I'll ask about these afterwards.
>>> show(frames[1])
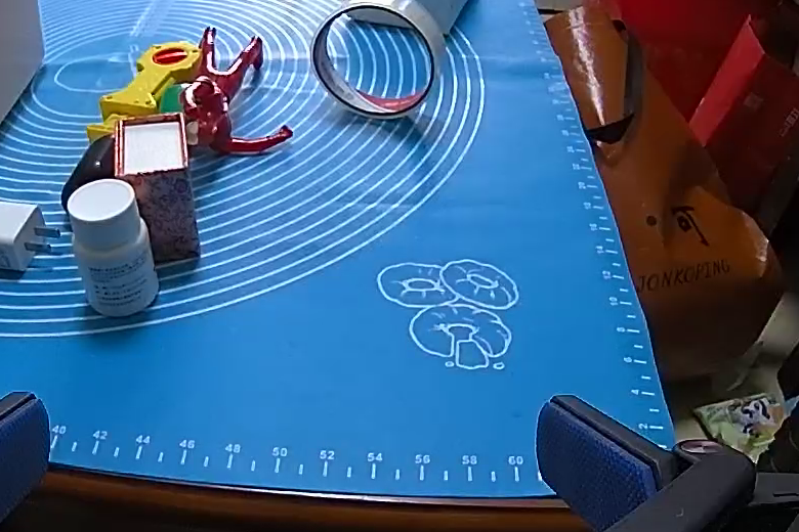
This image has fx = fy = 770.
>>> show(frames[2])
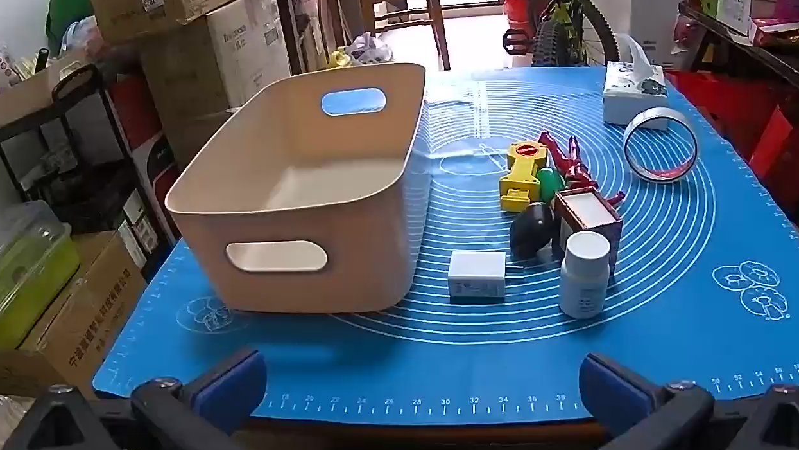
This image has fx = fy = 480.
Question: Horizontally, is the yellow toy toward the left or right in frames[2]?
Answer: right

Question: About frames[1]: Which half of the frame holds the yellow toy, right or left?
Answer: left

